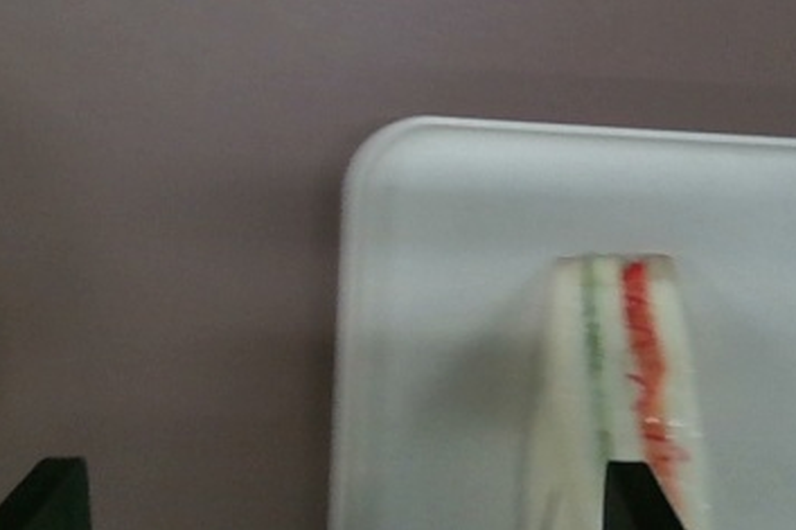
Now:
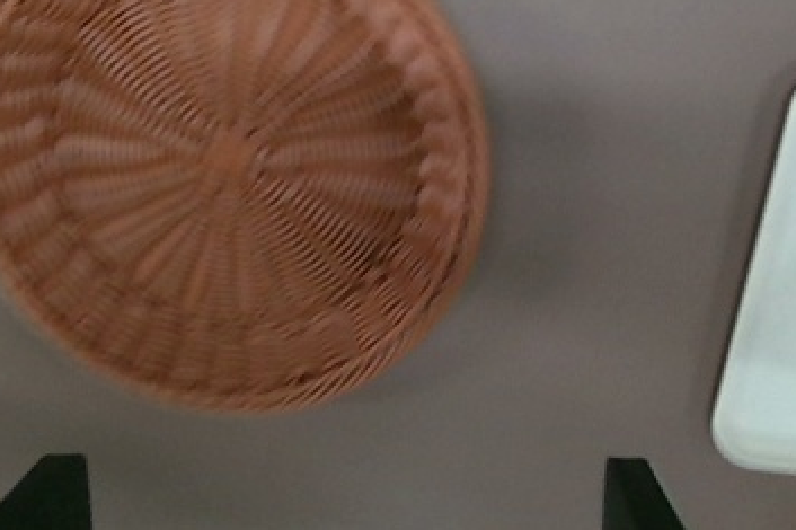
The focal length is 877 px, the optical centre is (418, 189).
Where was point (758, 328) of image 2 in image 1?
[375, 503]
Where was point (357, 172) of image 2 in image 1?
out of view
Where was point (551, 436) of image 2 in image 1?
out of view
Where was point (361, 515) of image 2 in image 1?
out of view
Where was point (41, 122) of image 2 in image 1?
out of view
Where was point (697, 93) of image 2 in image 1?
[231, 183]
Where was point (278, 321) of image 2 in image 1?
out of view
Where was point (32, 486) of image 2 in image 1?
on the gripper
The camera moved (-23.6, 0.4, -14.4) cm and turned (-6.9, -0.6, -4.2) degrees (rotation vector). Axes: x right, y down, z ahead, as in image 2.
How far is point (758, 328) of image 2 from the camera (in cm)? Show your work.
In image 1: (375, 503)
Lens distortion: small
With the camera's turn undone = (375, 503) rotated by (6.9, 0.6, 4.2) degrees = (367, 385)
Parallax in x = 367 - 758 = -391 px
Pixels from centre = 367 - 418 = -51 px
Depth = (focal length * move right - pixels from centre * move ahead) / parallax = (877 * (-23.6) - (-51) * (-14.4)) / (-391) = (-20697.2 - 734.4) / (-391) = -21431.6 / (-391) = 54.8 cm
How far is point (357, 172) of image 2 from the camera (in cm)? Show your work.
In image 1: out of view, so can't triangulate
Depth by eye: about 51.3 cm
